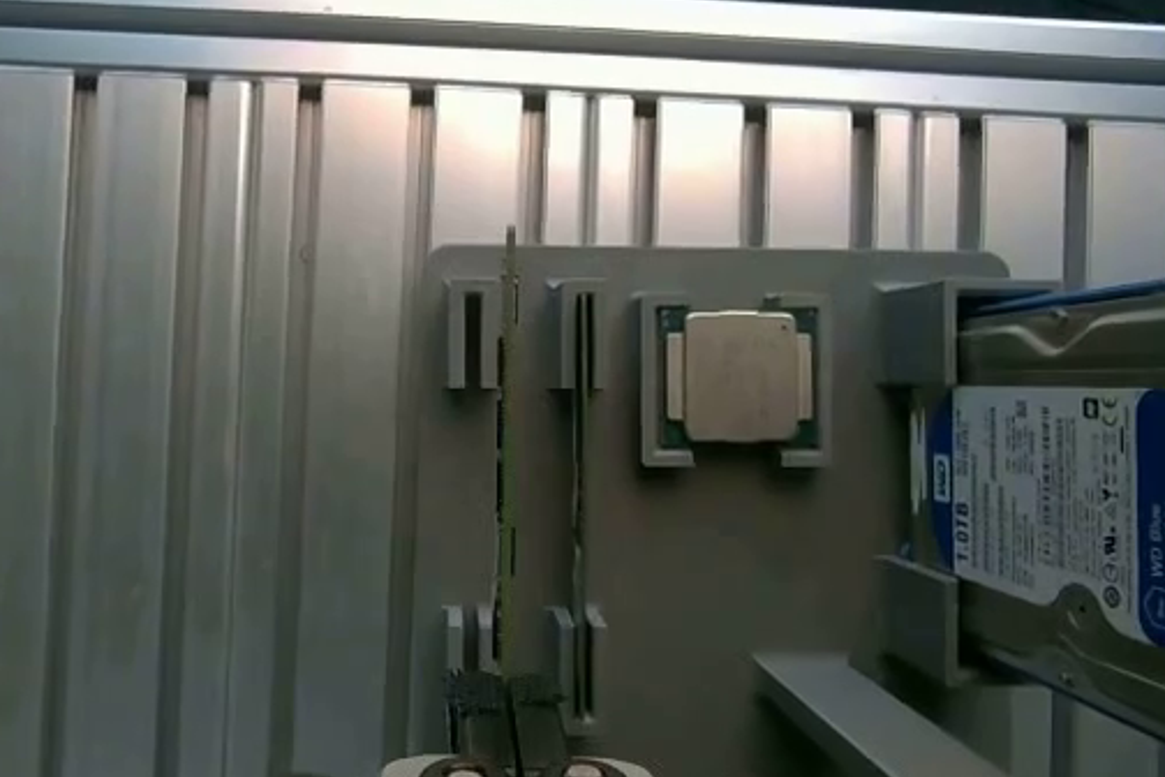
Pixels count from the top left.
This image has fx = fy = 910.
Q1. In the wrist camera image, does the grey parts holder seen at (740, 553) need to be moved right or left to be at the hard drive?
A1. Right.

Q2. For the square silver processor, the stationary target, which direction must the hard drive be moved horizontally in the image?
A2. Left.

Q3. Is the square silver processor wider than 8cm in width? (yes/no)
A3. No.

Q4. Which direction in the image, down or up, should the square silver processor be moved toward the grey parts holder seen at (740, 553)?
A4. Down.

